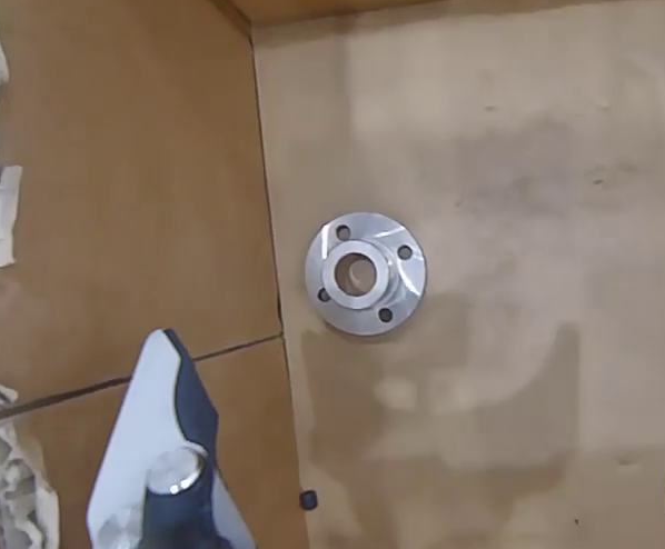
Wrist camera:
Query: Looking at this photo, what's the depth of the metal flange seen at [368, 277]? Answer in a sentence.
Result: The range from the camera to the metal flange seen at [368, 277] is 248 millimeters.
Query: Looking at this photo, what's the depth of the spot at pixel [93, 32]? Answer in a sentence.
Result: The range from the camera to the spot at pixel [93, 32] is 167 millimeters.
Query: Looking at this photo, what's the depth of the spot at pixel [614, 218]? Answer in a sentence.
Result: The range from the camera to the spot at pixel [614, 218] is 217 millimeters.
